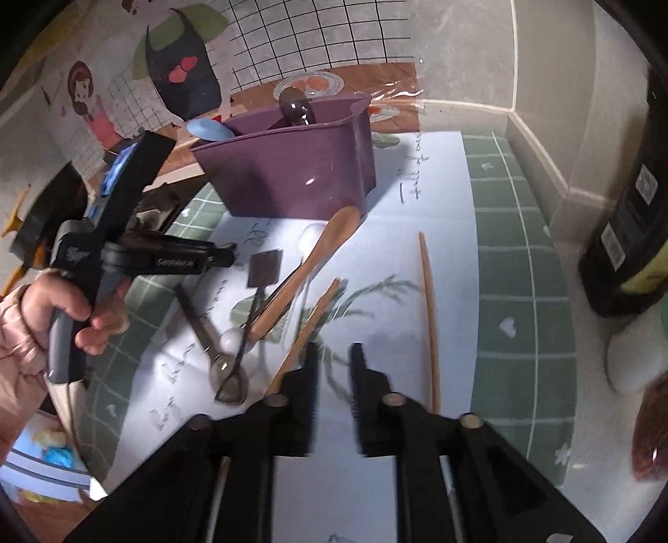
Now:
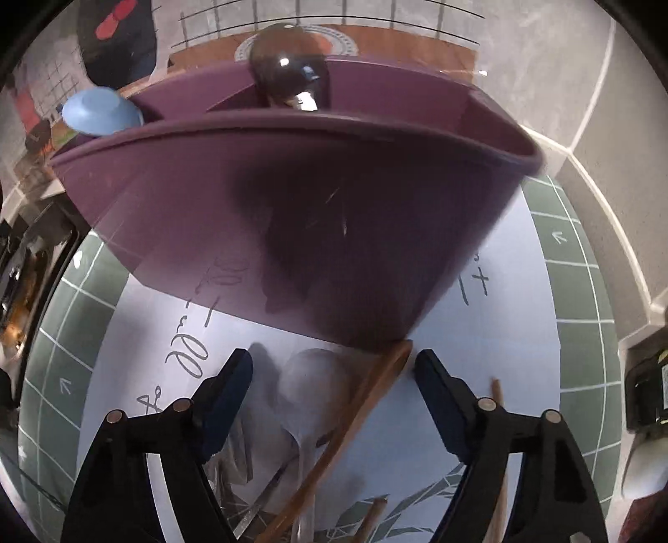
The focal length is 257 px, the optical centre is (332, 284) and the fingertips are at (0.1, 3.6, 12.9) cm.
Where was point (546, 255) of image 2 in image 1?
[472, 176]
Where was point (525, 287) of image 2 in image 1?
[449, 193]
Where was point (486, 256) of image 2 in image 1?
[423, 181]
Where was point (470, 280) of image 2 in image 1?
[408, 193]
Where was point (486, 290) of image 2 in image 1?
[418, 196]
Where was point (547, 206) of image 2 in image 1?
[483, 151]
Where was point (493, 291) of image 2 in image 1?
[424, 197]
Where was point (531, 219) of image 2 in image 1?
[465, 160]
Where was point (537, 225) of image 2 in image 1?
[469, 162]
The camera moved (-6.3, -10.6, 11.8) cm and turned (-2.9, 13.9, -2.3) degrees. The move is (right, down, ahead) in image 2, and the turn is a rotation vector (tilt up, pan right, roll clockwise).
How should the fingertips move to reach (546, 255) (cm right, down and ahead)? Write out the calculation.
Same point in image 1: (472, 176)
Lens distortion: too large to triangulate
Depth by eye: about 14.6 cm
Right of the camera: about 16.5 cm
Down from the camera: about -2.2 cm
Offset = (right, down, depth) - fingertips = (16.5, -2.2, 14.6) - (0.1, 3.6, 12.9) = (16.4, -5.8, 1.7) cm
Is that point where the fingertips would close? no
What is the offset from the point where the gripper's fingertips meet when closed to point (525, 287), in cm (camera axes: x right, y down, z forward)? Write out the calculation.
Same point in image 1: (449, 193)
Lens distortion: too large to triangulate
Depth by eye: about 13.8 cm
Right of the camera: about 13.0 cm
Down from the camera: about 0.2 cm
Offset = (right, down, depth) - fingertips = (13.0, 0.2, 13.8) - (0.1, 3.6, 12.9) = (12.9, -3.4, 0.9) cm
Is that point where the fingertips would close? no
